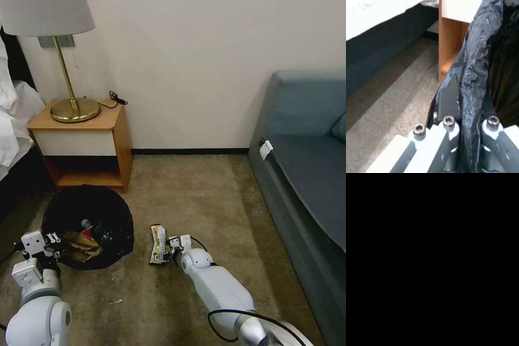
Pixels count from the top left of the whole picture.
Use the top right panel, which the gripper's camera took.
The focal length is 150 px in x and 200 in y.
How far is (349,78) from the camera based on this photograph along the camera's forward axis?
0.462m

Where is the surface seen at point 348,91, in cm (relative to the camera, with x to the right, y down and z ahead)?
(-25.3, 1.1, 47.1)

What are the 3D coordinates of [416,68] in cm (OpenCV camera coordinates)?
(-9.3, -8.2, 92.3)

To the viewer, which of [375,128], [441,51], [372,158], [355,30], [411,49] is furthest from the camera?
[411,49]

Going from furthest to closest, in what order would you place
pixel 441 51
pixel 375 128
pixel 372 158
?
pixel 441 51
pixel 375 128
pixel 372 158

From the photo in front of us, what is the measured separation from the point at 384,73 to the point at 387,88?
0.384ft

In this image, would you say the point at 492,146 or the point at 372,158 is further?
the point at 372,158

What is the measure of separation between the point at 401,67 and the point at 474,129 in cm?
87.6

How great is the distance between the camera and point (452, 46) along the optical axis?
2.791 ft

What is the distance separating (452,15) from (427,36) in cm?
60.5

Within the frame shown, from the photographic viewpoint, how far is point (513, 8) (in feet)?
0.405

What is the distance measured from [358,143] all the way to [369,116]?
0.362ft

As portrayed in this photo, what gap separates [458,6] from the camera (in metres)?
0.602

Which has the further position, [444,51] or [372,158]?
[444,51]

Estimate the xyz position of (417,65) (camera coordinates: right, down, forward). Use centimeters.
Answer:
(-9.2, -10.0, 94.9)

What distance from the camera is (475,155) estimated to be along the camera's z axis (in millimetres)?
90

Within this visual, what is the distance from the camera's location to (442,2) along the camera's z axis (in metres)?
0.630

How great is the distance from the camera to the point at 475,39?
113 millimetres

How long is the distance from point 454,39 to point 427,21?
184 mm

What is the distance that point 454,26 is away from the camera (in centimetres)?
81.9

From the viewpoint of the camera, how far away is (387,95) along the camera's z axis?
0.773 meters

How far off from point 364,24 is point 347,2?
6.4 centimetres
